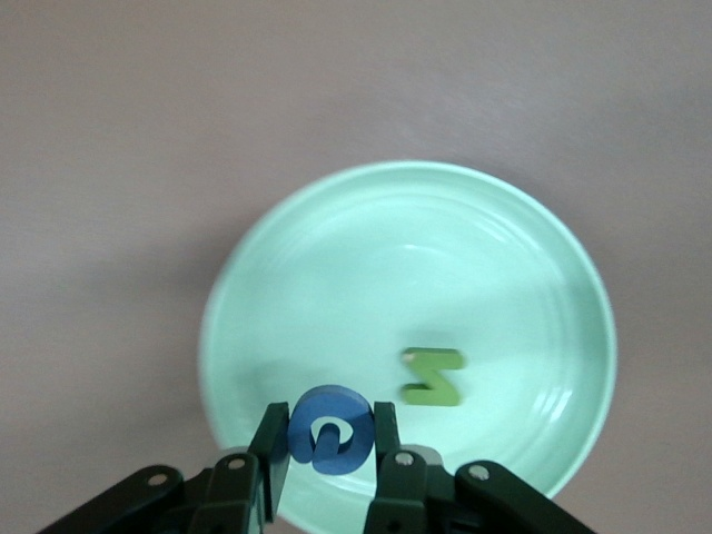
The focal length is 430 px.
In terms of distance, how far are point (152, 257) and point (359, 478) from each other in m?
0.16

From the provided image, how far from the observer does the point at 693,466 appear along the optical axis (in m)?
0.24

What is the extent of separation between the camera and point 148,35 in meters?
0.21

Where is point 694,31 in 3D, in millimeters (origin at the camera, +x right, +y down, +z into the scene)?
(162, -114, 206)

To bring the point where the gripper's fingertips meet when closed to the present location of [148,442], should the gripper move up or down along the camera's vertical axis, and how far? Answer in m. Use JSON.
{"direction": "down", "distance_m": 0.038}

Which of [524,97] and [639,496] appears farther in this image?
[639,496]

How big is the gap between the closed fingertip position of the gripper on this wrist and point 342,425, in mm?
7

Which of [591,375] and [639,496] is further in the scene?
[639,496]

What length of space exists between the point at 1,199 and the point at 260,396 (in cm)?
16.9

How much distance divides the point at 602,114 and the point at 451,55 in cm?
8.1

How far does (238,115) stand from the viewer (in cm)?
21.4

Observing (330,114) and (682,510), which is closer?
(330,114)

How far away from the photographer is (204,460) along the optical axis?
242 millimetres

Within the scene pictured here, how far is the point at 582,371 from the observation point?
21.4cm

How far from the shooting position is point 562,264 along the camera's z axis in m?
0.20

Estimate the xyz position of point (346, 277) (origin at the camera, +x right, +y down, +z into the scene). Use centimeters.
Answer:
(-0.6, 0.4, 22.1)

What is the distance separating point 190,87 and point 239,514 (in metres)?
0.20

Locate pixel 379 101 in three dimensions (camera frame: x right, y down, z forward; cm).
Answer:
(1.1, -8.3, 21.3)

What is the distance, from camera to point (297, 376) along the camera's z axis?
228 millimetres

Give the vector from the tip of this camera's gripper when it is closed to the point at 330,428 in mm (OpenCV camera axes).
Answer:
(1, -2, -10)

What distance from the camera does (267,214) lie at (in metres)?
0.22

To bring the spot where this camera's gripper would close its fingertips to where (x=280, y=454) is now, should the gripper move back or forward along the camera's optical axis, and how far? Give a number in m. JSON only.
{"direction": "back", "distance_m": 0.022}

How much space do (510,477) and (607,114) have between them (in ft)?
0.62

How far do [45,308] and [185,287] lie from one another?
7.8 cm

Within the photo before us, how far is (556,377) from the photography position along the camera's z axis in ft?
0.73
